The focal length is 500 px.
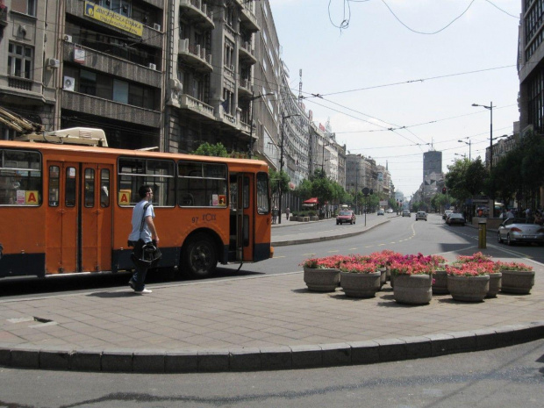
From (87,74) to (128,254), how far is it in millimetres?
23459

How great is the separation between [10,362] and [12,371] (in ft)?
0.66

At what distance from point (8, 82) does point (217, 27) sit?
69.0 feet

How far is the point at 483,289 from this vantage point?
834 cm

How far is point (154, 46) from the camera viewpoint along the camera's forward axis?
3472cm

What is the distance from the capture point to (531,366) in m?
5.35

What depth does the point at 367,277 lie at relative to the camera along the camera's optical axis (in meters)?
8.63

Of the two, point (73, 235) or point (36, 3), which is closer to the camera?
point (73, 235)

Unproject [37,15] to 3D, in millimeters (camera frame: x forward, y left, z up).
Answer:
(26703, 12474, 10025)

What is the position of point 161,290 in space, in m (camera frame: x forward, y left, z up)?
(9.66, 2.13, -1.67)

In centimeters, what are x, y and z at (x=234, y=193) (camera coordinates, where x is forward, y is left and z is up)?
(1292, 96, 27)

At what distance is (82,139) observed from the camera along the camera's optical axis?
36.5ft

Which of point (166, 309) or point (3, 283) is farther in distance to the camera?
point (3, 283)

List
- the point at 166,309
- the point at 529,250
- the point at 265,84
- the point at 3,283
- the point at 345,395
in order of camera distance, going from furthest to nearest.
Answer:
the point at 265,84 > the point at 529,250 > the point at 3,283 > the point at 166,309 > the point at 345,395

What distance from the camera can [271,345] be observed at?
18.2 feet

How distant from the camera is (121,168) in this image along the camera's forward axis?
35.2 ft

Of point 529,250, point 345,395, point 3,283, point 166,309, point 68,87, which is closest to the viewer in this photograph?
point 345,395

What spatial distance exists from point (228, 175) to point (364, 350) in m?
7.79

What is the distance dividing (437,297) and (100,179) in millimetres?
7040

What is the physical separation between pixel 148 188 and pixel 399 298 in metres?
4.87

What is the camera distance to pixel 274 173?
53.8 metres

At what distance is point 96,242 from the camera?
408 inches
